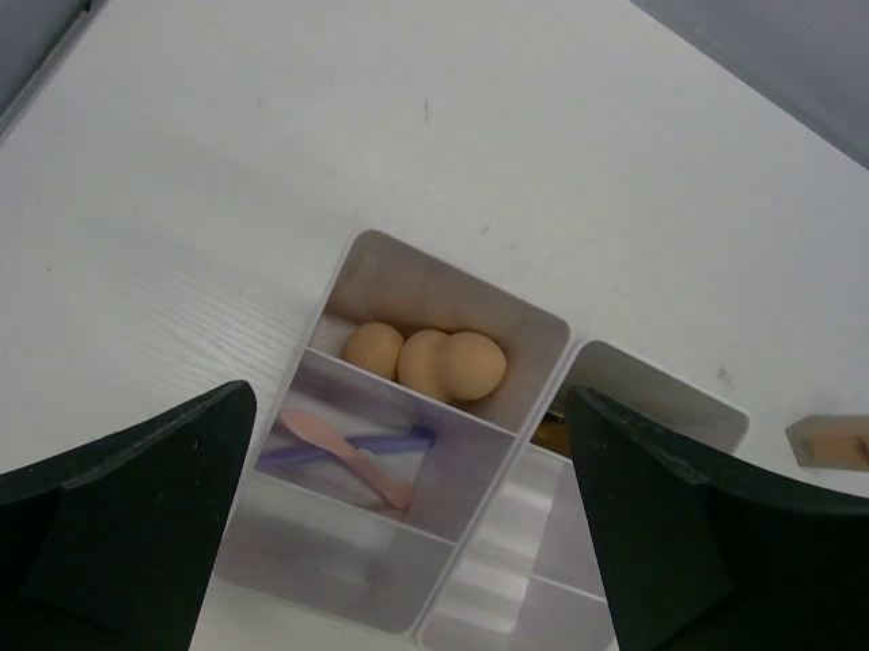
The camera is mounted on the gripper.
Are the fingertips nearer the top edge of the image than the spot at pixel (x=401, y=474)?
Yes.
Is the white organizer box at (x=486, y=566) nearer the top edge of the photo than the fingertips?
No.
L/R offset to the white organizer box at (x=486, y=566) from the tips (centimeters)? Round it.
For the white organizer box at (x=486, y=566): 4 cm right.
